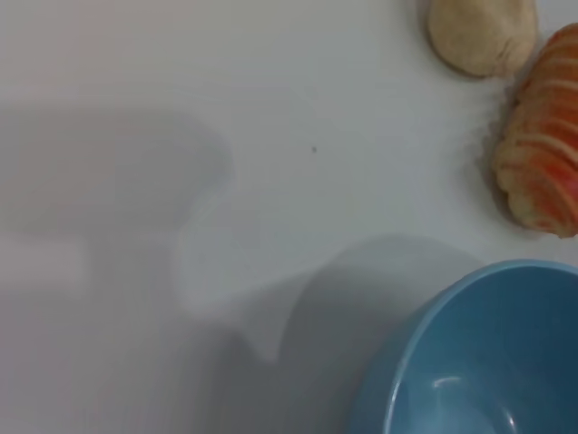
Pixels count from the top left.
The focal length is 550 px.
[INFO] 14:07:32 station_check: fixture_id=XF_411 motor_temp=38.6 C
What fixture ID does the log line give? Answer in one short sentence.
The fixture ID is XF_411.
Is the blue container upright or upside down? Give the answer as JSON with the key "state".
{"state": "upright"}
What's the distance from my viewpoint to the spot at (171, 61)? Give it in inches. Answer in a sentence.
The camera is 10.0 in from the spot at (171, 61).
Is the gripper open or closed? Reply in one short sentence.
No gripper fingers can be seen in the photo, so it isn't possible to tell.
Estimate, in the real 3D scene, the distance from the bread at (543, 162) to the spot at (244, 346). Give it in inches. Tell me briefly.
~6.8 in
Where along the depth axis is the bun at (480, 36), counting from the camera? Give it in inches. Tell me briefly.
11.7 in or so.
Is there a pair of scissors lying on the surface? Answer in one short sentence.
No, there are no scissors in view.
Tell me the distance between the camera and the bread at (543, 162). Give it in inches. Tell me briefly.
About 10.9 in from the camera.
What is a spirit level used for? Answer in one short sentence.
A spirit level is used to check whether a surface is level or plumb.
